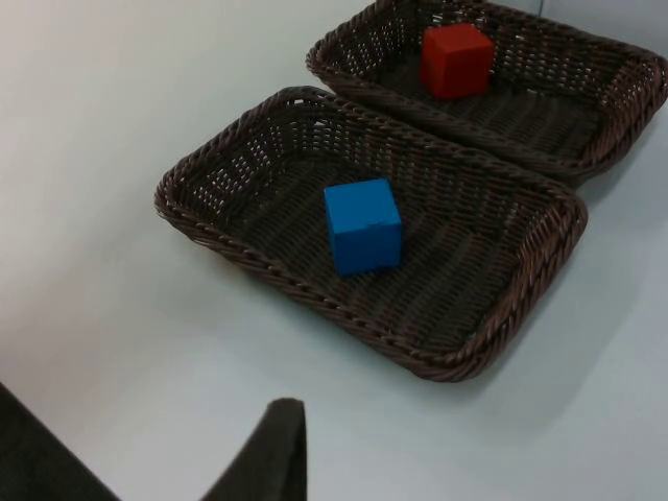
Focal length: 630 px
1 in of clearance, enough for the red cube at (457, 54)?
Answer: Nope
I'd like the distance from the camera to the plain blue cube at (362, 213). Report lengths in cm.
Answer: 46.4 cm
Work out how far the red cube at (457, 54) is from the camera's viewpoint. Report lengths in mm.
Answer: 585 mm
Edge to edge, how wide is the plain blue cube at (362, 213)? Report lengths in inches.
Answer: 2.0 in
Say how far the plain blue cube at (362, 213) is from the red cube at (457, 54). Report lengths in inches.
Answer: 8.6 in
